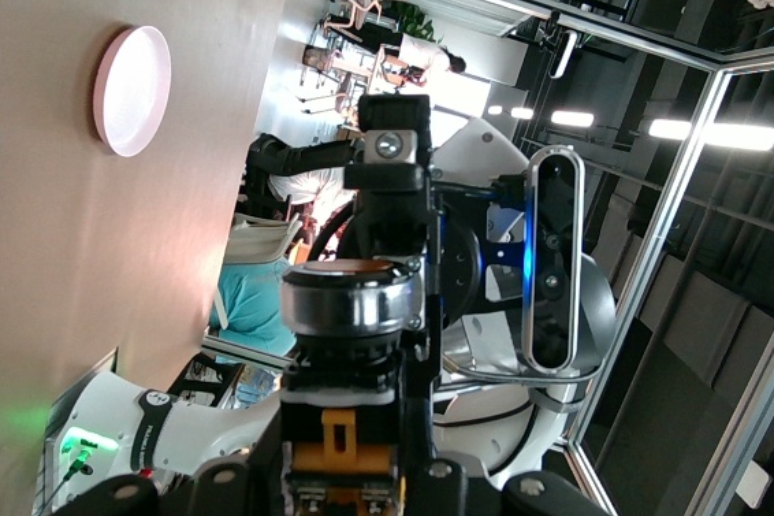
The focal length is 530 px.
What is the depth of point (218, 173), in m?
1.20
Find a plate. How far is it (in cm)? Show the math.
Location: (133, 80)
Opposite edges: (119, 154), (144, 26)
Apparent size = √((144 − 119)² + (154 − 26)²) = 130 px
Actual size ≈ 17.5 cm
Depth = focal length × actual size ÷ apparent size = 530 × 17.5 ÷ 130 = 71.3 cm
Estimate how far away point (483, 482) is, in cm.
12.0
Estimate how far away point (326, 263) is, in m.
0.14
